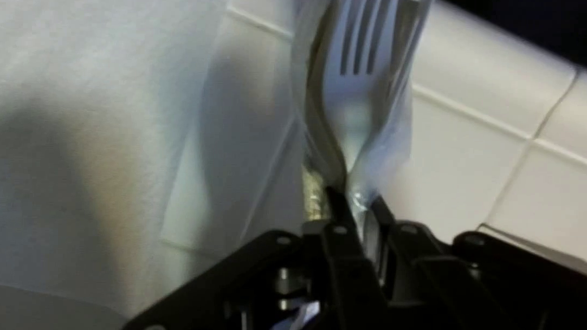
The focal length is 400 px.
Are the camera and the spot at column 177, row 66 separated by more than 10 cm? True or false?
true

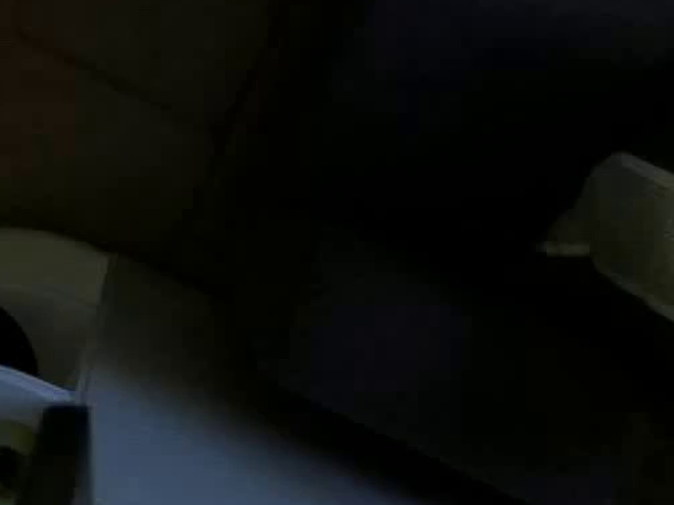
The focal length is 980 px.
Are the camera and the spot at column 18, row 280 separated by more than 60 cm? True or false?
true

